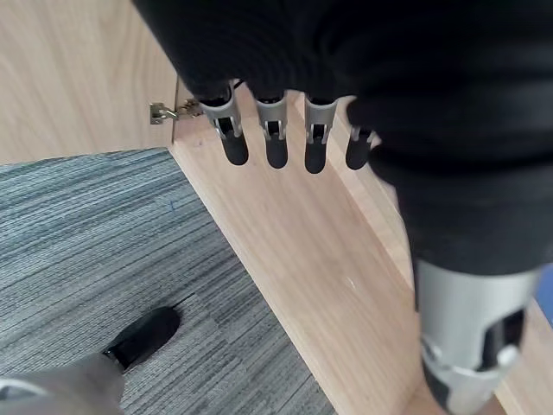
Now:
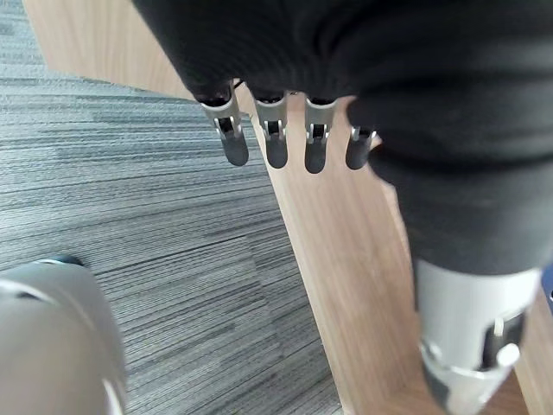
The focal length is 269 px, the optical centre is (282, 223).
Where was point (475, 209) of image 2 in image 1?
on the gripper
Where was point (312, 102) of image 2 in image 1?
on the gripper
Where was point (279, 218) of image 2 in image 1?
[232, 256]
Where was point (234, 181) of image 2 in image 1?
[165, 232]
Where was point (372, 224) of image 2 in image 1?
[340, 228]
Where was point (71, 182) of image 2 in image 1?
out of view
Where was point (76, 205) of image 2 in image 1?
out of view
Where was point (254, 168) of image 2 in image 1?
[185, 207]
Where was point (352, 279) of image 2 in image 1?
[330, 301]
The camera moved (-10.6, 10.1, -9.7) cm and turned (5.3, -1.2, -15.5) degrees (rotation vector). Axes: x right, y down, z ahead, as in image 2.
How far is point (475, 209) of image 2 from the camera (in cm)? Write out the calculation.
In image 1: it moves with the camera, so can't triangulate
Depth by eye ≈ 5.2 cm
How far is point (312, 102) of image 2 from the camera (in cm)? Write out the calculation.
In image 1: it moves with the camera, so can't triangulate
Depth by eye ≈ 14.1 cm
